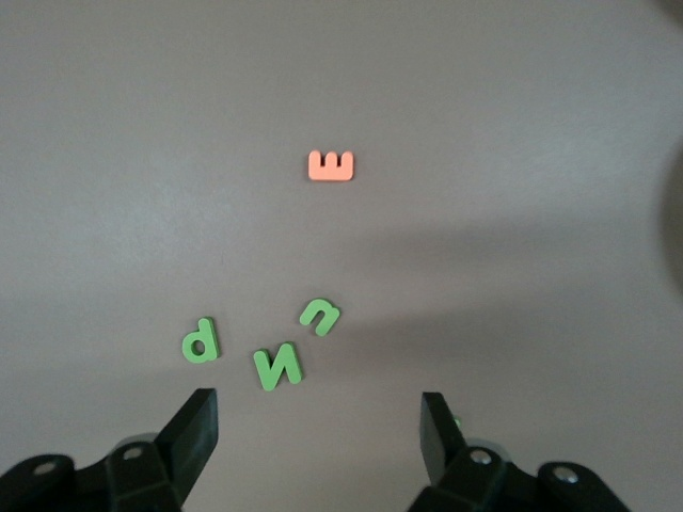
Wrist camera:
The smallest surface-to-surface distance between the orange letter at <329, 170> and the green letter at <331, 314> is 8.7 cm.
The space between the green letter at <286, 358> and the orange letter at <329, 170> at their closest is 12.1 cm.
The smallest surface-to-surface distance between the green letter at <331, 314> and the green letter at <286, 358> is 1.6 cm.
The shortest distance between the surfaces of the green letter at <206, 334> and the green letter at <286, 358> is 2.6 cm.
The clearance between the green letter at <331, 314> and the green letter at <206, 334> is 6.4 cm.
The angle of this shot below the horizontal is 86°.
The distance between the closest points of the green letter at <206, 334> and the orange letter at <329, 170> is 12.7 cm.
